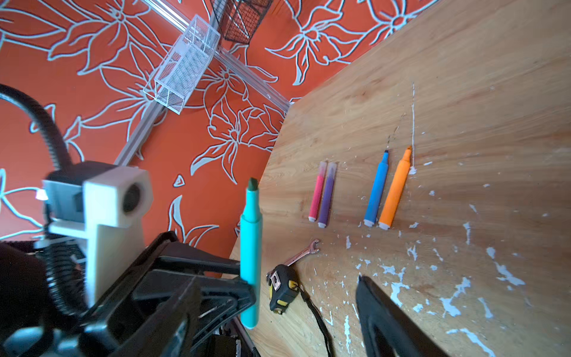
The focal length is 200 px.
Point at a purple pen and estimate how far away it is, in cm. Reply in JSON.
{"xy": [332, 167], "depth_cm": 43.3}
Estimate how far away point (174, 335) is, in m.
0.07
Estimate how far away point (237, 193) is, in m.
0.79
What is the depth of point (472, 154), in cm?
23.7
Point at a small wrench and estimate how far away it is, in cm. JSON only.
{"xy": [312, 249], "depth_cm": 37.8}
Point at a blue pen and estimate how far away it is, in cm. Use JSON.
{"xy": [383, 166], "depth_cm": 32.1}
